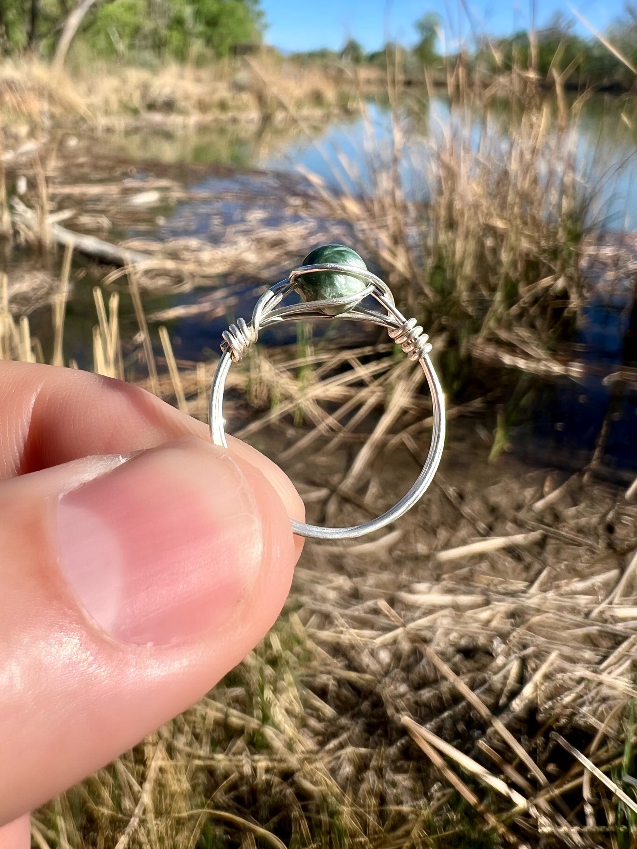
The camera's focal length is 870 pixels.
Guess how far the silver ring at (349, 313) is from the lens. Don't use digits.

Three inches.

